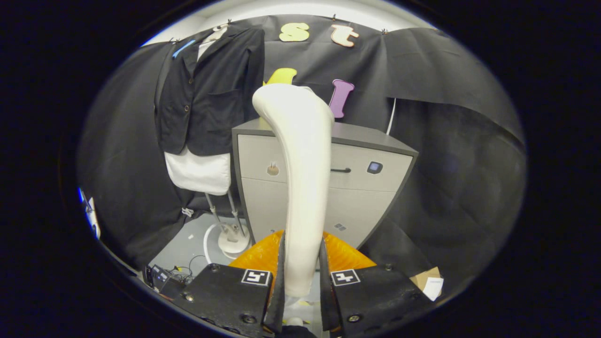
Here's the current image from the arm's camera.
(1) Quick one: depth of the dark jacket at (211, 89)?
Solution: About 14.2 in
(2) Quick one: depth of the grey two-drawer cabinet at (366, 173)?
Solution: About 16.7 in
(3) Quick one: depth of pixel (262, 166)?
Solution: About 16.7 in
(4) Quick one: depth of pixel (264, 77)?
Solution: About 28.9 in
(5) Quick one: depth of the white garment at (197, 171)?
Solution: About 18.8 in
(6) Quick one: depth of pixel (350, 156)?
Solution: About 15.6 in
